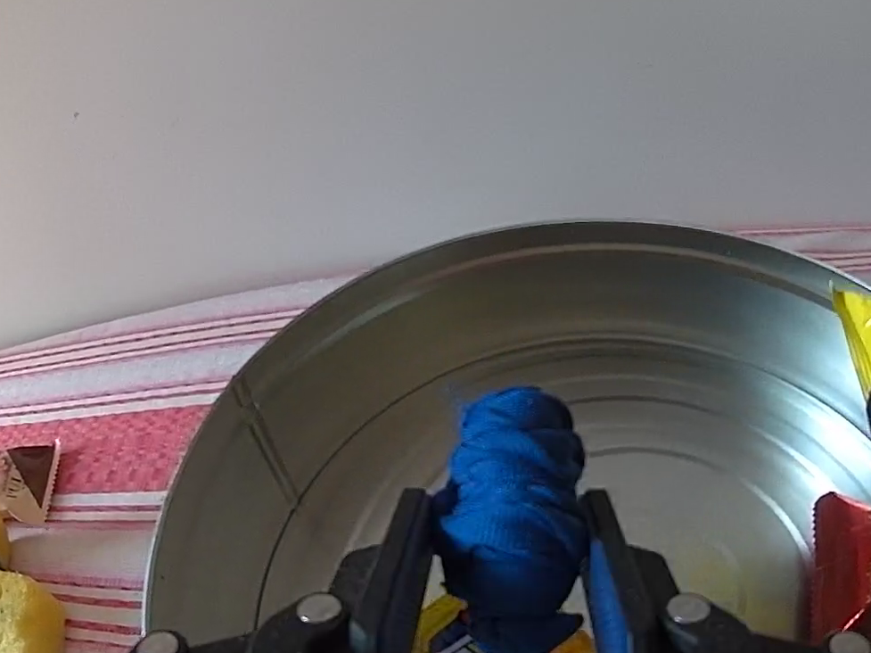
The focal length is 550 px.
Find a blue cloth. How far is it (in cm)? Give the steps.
Position in the image: (510, 517)
Endpoints: (438, 526), (583, 519)
Size in pixels = √((583 - 438)² + (526 - 519)²) = 145 px
True size ≈ 2.8 cm
Distance from the camera = focal length · true size / size in pixels = 550 · 2.8 / 145 = 10.6 cm
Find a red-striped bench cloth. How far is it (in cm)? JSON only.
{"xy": [124, 392], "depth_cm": 24.2}
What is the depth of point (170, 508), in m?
0.112
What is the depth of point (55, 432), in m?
0.219
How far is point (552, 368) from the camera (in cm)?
23.8
